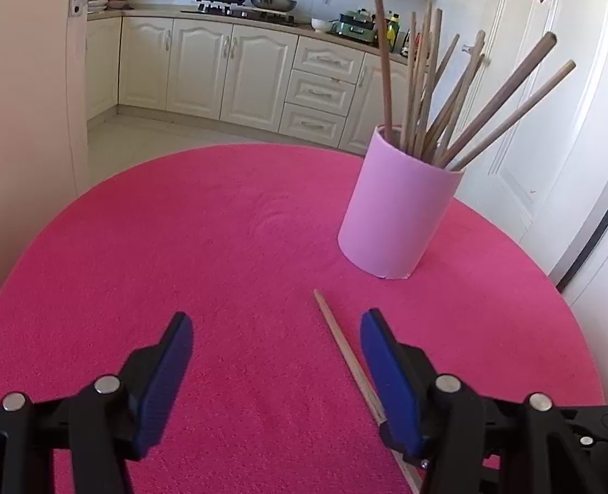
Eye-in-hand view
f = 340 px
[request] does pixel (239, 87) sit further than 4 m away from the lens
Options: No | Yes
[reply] No
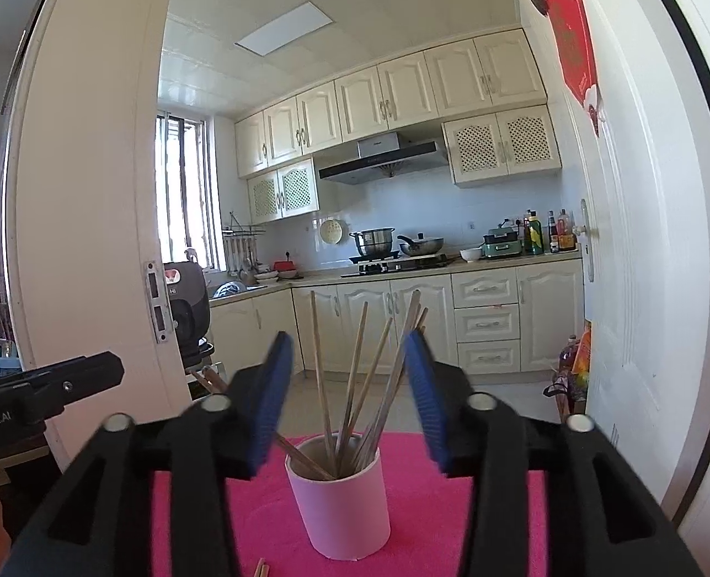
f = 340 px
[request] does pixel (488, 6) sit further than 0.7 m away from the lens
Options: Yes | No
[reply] Yes
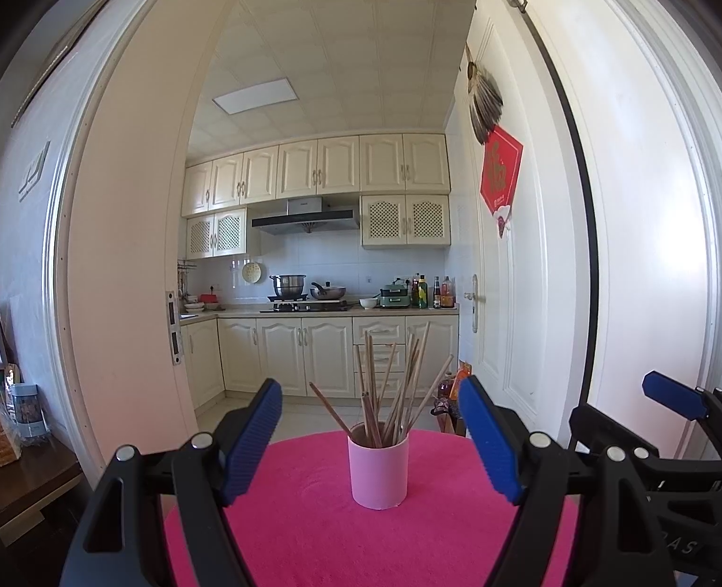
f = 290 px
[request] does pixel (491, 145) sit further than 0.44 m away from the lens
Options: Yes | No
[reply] Yes
